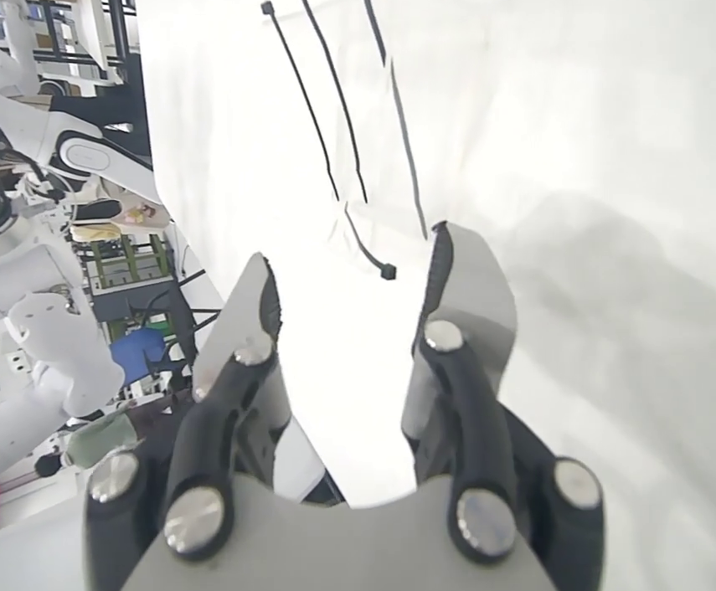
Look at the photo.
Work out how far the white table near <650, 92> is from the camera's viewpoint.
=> approximately 3.7 inches
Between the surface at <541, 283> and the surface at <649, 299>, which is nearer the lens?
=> the surface at <649, 299>
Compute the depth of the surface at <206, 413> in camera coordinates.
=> approximately 2.9 inches
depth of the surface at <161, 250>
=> approximately 159.3 inches
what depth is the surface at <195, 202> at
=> approximately 18.7 inches
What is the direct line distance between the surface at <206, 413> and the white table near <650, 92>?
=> approximately 5.2 inches
